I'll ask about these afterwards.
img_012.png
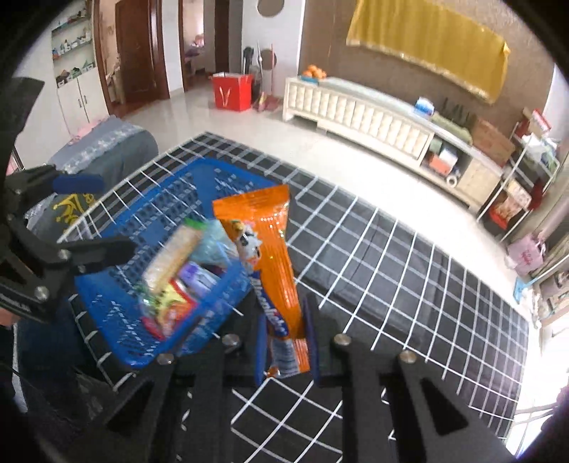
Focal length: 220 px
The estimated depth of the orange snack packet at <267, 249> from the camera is 9 centimeters.
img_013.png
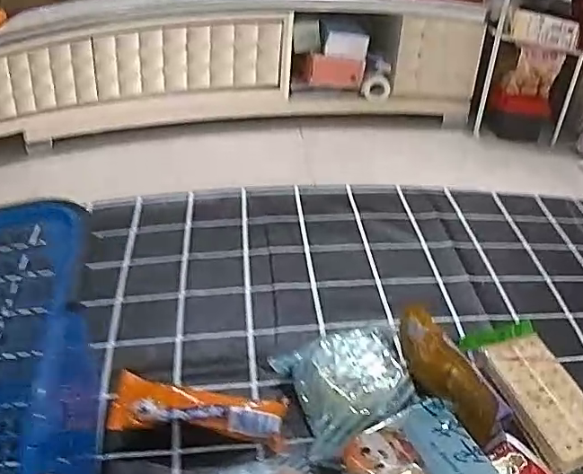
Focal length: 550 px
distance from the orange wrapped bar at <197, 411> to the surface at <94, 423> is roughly 7 centimeters
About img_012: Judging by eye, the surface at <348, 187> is 118 centimeters from the camera.
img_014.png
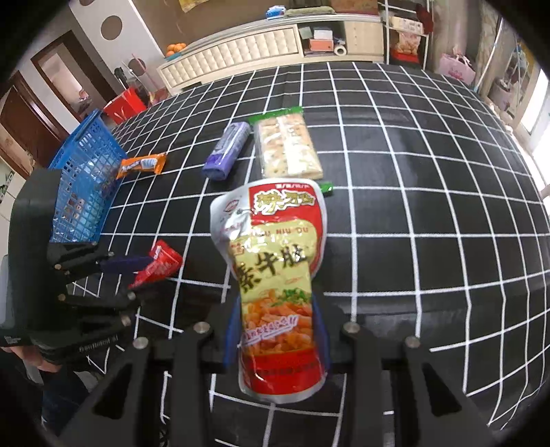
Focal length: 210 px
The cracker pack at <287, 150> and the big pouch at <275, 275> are 14 centimeters apart.
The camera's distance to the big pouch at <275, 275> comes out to 10 centimeters.
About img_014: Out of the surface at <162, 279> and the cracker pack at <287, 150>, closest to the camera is the surface at <162, 279>.
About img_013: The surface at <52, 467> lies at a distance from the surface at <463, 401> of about 22 centimeters.
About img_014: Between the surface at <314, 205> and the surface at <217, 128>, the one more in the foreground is the surface at <314, 205>.
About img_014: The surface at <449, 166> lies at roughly 16 centimeters from the camera.
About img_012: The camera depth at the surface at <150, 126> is 165 centimeters.
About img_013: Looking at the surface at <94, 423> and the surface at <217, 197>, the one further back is the surface at <217, 197>.
